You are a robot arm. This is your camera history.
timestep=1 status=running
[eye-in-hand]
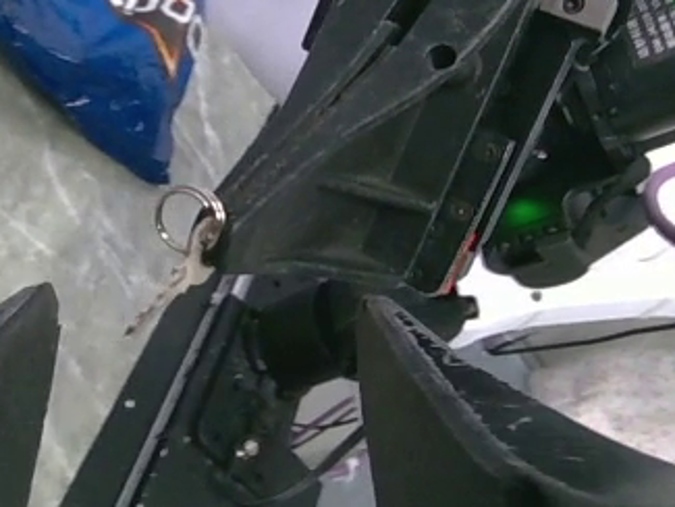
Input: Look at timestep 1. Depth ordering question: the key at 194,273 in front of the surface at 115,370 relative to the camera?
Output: yes
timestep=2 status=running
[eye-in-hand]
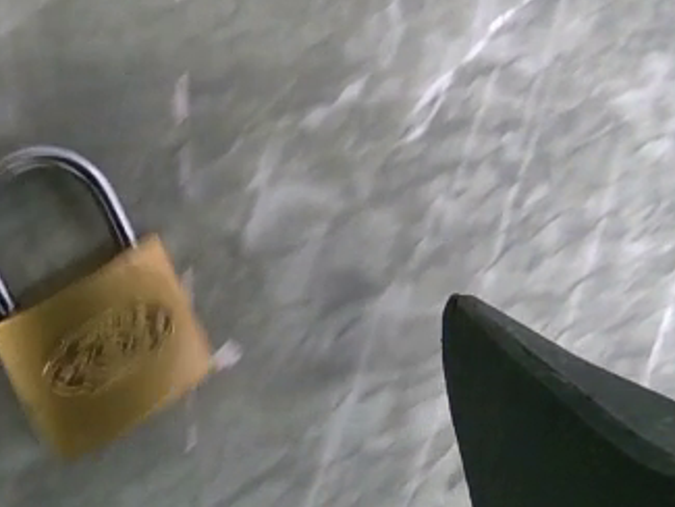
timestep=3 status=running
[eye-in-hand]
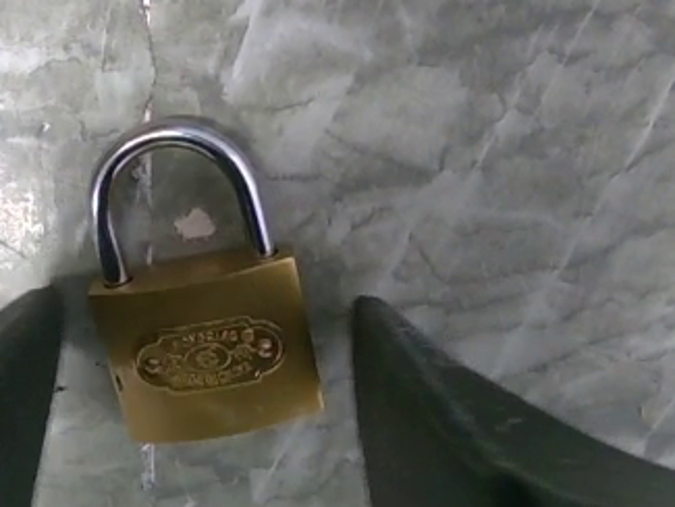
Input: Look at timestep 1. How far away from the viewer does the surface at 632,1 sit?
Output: 28 cm
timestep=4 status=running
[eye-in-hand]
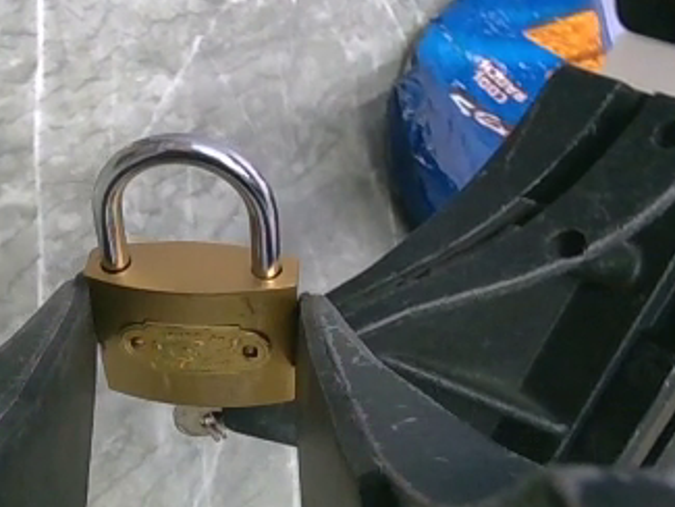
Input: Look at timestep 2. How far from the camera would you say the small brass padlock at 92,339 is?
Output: 15 cm
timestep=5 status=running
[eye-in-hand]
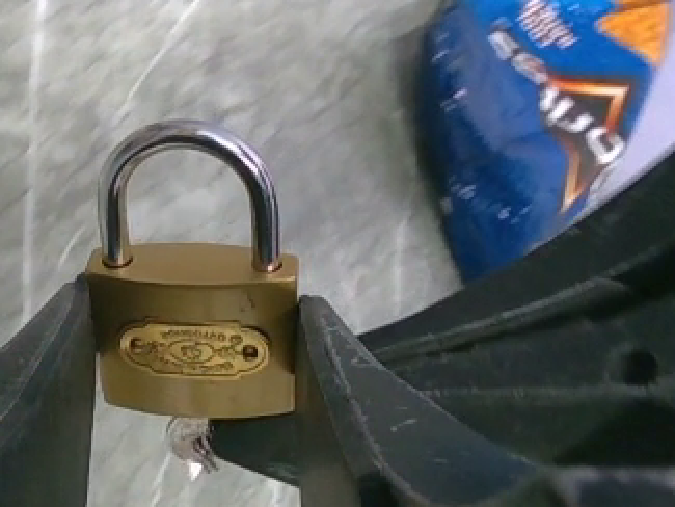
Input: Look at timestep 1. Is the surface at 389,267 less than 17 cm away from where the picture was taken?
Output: no
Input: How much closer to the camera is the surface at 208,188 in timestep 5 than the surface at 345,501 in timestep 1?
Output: 25 cm
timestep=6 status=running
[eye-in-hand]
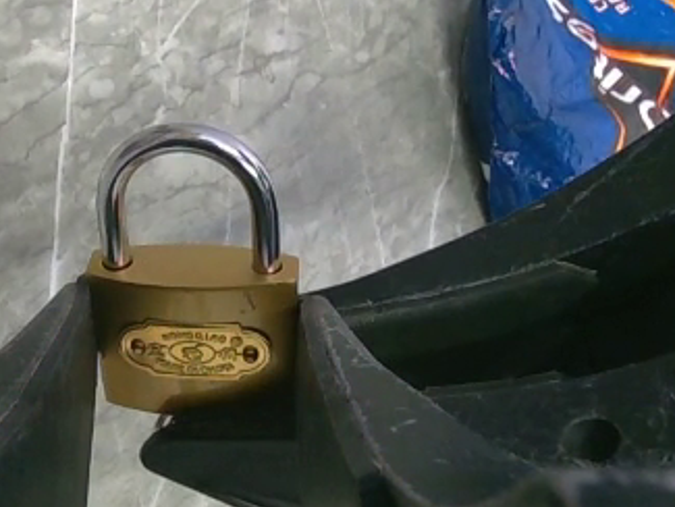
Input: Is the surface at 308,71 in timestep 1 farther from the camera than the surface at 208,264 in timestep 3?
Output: yes
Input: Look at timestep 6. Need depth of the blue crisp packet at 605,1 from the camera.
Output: 48 cm
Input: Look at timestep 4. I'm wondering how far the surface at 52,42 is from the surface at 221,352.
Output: 20 cm
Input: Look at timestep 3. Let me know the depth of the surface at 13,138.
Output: 14 cm
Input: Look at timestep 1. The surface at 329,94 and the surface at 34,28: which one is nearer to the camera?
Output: the surface at 329,94
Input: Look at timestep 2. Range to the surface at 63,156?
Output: 15 cm
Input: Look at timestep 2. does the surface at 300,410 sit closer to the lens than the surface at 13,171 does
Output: no
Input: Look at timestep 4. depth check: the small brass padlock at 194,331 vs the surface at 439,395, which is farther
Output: the surface at 439,395
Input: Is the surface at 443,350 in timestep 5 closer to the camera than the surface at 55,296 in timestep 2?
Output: no
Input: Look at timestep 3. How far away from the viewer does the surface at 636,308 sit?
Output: 16 cm
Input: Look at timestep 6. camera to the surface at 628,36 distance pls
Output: 48 cm
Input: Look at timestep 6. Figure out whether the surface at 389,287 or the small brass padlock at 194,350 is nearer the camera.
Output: the small brass padlock at 194,350
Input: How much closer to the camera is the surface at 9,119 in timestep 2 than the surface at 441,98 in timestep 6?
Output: 27 cm
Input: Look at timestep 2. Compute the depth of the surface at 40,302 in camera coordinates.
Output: 14 cm
